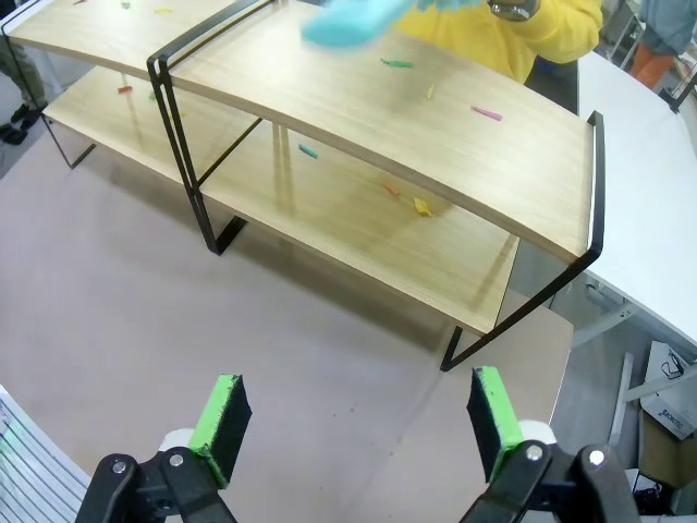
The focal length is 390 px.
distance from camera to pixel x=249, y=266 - 60.7 centimetres
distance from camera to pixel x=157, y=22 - 35.7 centimetres
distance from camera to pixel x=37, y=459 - 45.2 centimetres
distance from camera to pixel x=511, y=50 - 62.8 centimetres
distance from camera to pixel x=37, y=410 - 45.1 centimetres
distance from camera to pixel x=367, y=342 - 57.3 centimetres
